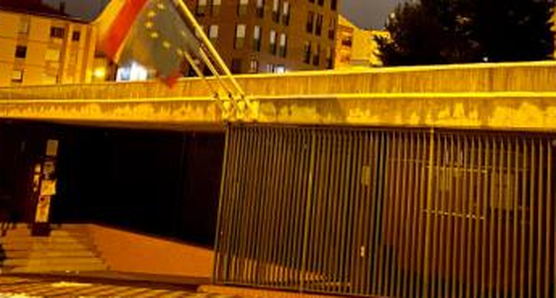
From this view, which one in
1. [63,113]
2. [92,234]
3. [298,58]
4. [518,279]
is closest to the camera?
[518,279]

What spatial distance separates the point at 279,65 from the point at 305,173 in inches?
1863

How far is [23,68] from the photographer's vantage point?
66.0m

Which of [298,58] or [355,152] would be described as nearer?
[355,152]

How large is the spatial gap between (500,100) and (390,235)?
2.84 meters

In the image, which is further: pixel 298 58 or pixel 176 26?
pixel 298 58

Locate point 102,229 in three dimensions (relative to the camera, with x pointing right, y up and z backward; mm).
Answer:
(-5362, -2474, -21047)

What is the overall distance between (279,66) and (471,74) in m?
48.4

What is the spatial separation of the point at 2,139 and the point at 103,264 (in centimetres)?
477

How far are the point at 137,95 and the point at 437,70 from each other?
27.6 feet

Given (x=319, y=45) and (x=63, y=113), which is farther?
(x=319, y=45)

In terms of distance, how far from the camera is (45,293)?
1292 cm

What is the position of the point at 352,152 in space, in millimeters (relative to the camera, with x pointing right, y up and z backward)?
(1315, -54, -11311)

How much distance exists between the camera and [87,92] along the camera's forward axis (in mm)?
17785

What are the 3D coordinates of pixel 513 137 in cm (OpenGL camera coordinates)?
(362, 17, -959)

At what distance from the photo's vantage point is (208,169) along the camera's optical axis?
17.8 meters

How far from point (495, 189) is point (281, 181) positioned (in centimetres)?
411

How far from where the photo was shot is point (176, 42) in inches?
474

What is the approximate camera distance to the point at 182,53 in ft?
39.7

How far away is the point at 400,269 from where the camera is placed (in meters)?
10.5

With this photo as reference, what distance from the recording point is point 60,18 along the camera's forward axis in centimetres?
6779

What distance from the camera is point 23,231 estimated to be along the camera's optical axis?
20.3 meters

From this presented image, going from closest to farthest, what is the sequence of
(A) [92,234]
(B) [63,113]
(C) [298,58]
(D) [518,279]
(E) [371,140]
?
(D) [518,279]
(E) [371,140]
(B) [63,113]
(A) [92,234]
(C) [298,58]
